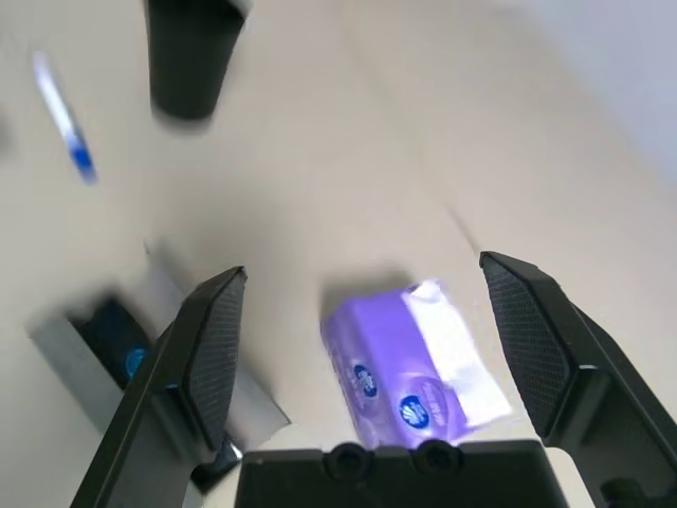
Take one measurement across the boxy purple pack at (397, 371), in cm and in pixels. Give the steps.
Real span ≈ 10.7 cm
Endpoints: (343, 392), (473, 344)
Span in the image = sqrt((473 - 343)^2 + (392 - 344)^2) = 139 px
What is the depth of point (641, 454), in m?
0.068
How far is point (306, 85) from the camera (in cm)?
49.3
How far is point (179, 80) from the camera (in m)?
0.359
